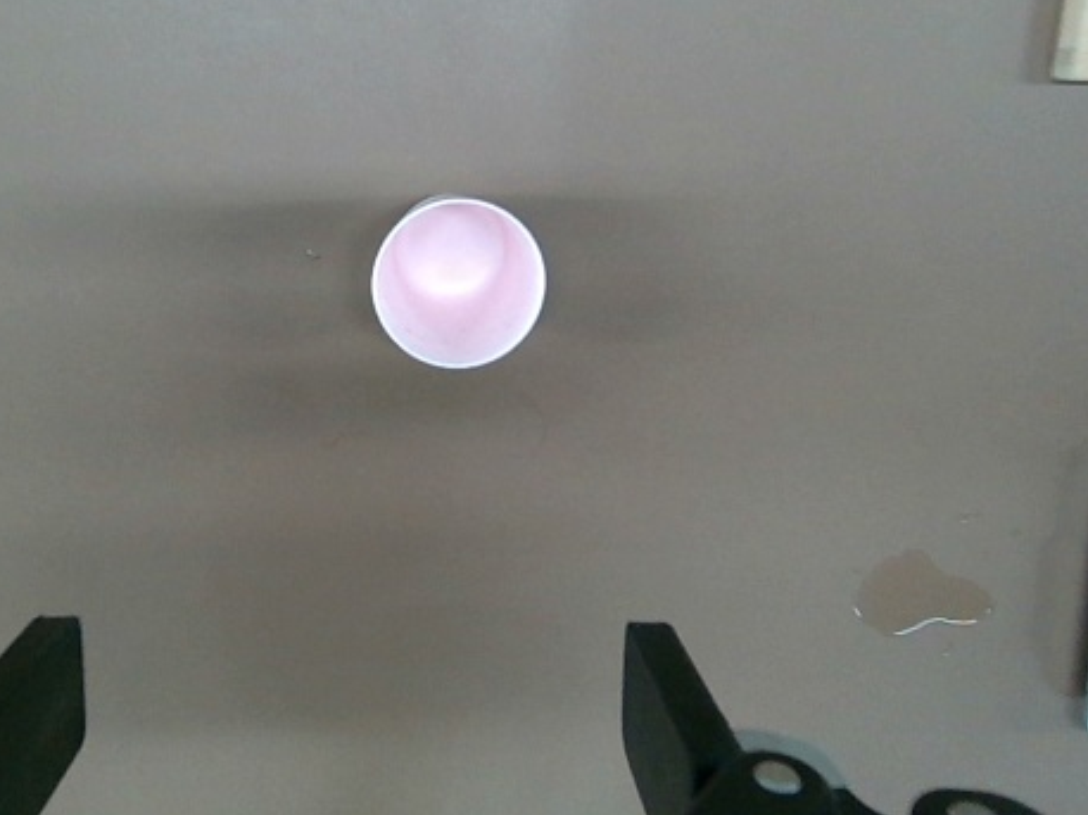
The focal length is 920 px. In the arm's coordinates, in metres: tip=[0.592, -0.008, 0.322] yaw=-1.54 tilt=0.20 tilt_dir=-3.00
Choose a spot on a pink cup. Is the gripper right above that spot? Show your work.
Pink cup: at (459, 274)
Where the gripper would land: (380, 245)
Error right in the picture ≈ 0.040 m
Error up in the picture ≈ -0.018 m
Picture right, in the arm's axes = (cos(yaw), sin(yaw)) = (cos(-1.54), sin(-1.54)) = (0.031, -1.000)
Picture up, in the arm's axes = (-sin(yaw), cos(yaw)) = (1.000, 0.031)
Move = error right × picture right + error up × picture up = 0.040 × (0.031, -1.000) + (-0.018) × (1.000, 0.031) = (-0.017, -0.041) m
New position = tip + move = (0.592, -0.008) + (-0.017, -0.041) = (0.575, -0.049) m
Length of the move = √((-0.017)² + (-0.041)²) = 0.044 m
Lined up (within 0.02 m)? 0.044 ≥ 0.02, so no
